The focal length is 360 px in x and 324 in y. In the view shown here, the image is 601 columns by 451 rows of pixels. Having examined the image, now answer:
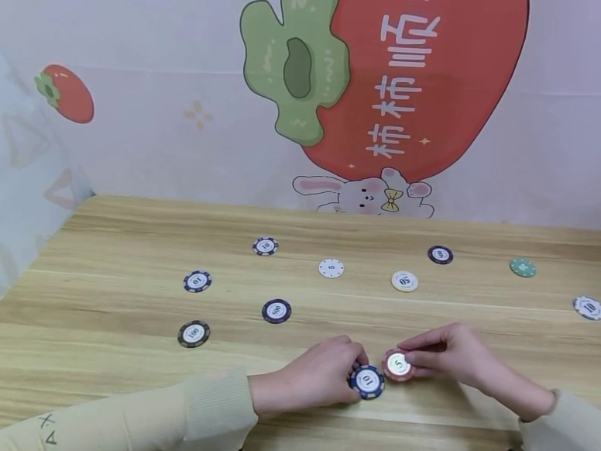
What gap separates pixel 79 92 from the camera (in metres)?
0.527

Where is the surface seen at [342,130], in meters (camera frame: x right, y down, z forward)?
(0.061, -0.152, 0.519)

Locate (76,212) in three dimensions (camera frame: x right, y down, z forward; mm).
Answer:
(-381, -24, 654)

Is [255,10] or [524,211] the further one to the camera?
[524,211]

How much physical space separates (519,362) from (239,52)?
1.836 ft

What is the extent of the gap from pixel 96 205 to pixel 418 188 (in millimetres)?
550

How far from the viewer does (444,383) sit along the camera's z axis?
1.398ft

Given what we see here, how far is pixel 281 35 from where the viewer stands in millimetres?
435

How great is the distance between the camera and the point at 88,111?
0.551 m

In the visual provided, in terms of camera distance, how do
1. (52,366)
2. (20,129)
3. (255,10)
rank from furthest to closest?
(20,129) → (52,366) → (255,10)

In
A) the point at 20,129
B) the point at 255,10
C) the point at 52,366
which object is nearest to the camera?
the point at 255,10

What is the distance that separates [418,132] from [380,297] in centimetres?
26.8

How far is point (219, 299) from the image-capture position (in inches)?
20.59

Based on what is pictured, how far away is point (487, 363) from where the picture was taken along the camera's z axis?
1.153 feet

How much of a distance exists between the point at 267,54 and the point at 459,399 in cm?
51.7

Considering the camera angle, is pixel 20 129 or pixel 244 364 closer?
pixel 244 364

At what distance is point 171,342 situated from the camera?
18.77 inches

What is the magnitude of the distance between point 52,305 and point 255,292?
0.273 m

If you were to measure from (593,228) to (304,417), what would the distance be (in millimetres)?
578

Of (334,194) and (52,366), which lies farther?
(334,194)

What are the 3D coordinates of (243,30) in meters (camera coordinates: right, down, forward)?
(-0.067, -0.258, 0.437)

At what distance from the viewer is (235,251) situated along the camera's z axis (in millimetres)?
584

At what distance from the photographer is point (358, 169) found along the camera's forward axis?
569 millimetres
